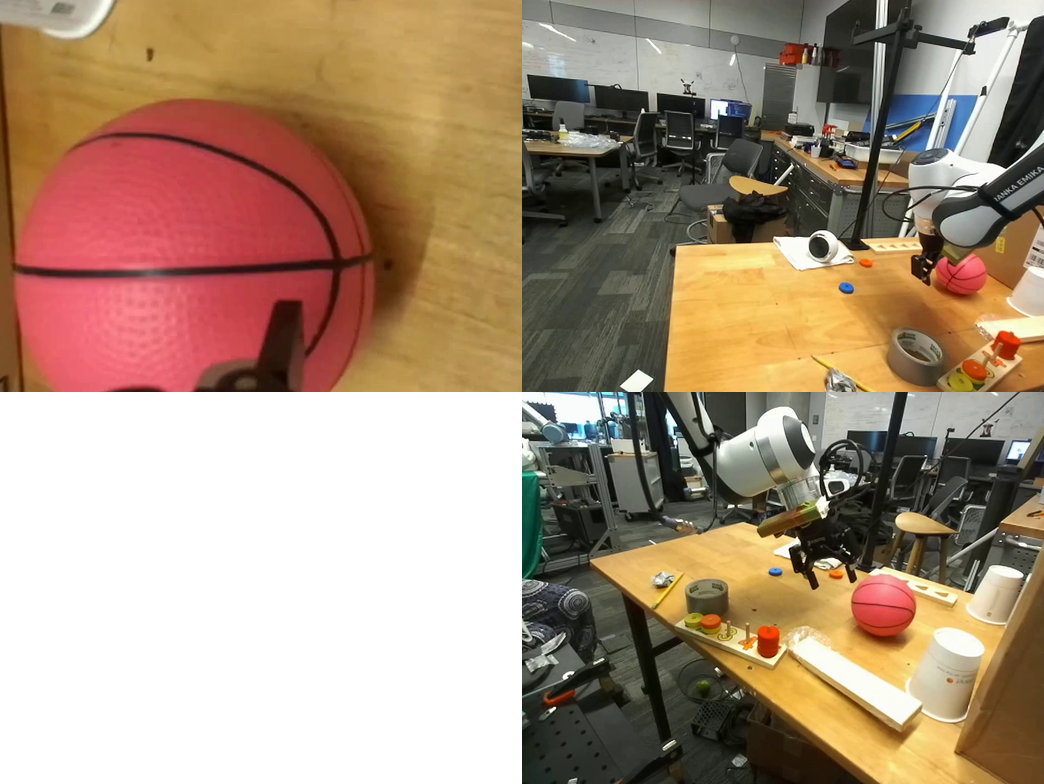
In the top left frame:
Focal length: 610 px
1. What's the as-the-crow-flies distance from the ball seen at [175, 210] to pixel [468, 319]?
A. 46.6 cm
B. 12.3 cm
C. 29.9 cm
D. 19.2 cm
B
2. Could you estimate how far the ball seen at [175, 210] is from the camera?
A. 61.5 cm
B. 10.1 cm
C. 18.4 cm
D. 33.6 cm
C
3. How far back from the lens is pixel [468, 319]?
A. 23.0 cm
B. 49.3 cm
A
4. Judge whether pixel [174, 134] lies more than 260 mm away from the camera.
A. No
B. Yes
A
